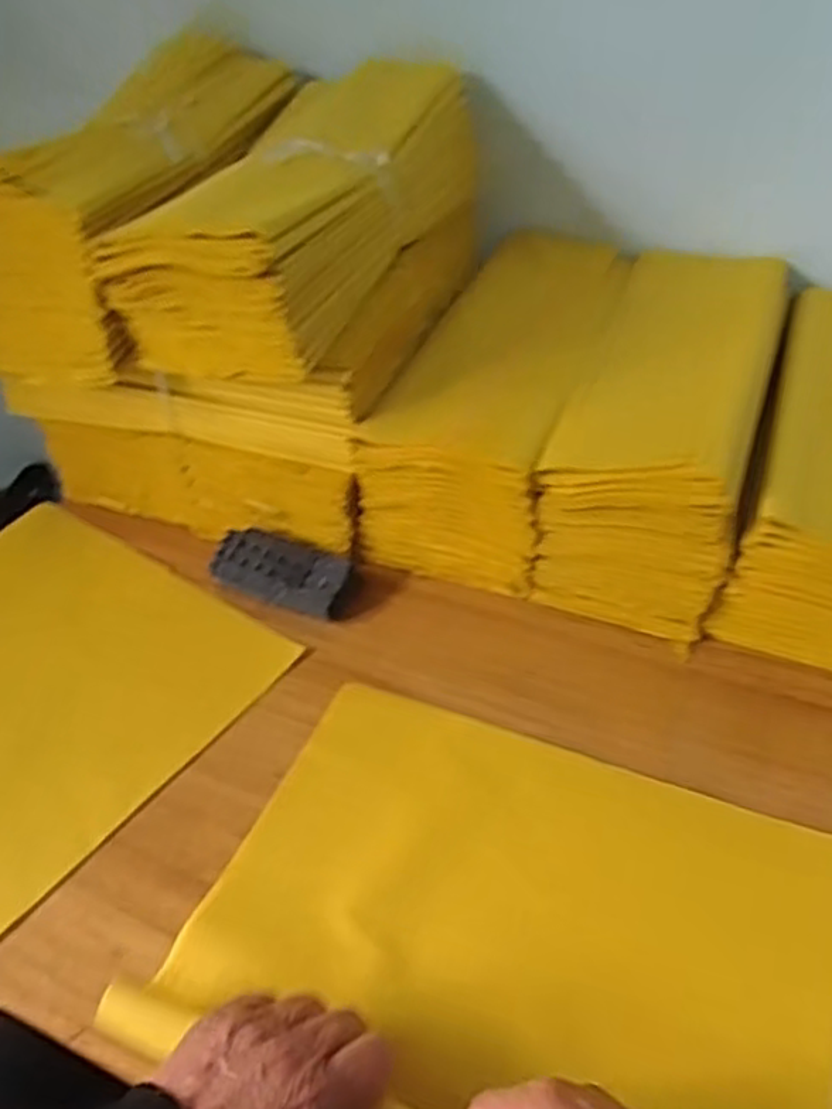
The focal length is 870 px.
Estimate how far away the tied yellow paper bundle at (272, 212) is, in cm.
64.7
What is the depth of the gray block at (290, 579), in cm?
65.2
